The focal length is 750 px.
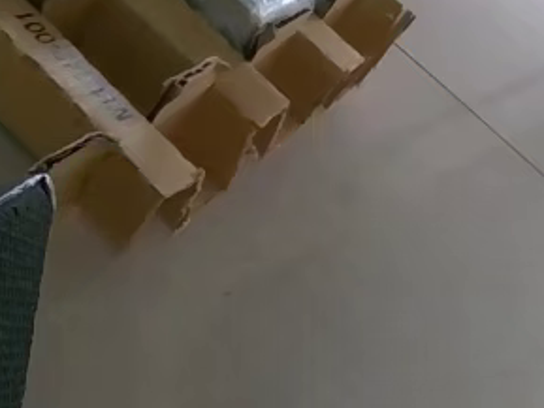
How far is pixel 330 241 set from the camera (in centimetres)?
25.6

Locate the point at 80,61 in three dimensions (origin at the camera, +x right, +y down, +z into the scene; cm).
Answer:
(-5.3, -4.0, 20.2)

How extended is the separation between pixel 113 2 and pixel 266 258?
0.09m

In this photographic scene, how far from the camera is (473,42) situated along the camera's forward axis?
0.36 m

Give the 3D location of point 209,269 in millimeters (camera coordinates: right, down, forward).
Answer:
(-19, 20, 228)

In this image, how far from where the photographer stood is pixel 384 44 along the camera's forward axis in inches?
10.88

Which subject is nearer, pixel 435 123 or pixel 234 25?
pixel 234 25

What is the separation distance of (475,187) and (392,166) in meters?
0.04

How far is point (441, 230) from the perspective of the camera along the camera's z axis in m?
0.28

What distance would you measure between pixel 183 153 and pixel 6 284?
14.1 cm

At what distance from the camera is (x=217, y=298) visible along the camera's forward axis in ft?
0.73

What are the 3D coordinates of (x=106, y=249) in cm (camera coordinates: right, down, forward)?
(-4.8, 1.3, 21.6)

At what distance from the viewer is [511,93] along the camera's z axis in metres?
0.35

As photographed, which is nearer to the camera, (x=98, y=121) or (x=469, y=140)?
(x=98, y=121)

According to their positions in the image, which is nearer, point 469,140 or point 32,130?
point 32,130

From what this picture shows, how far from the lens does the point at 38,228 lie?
0.317 feet

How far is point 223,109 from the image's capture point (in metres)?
0.22

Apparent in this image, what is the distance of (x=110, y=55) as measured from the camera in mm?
227

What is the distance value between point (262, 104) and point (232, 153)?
1.8cm

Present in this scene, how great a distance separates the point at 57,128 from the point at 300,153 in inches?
3.90
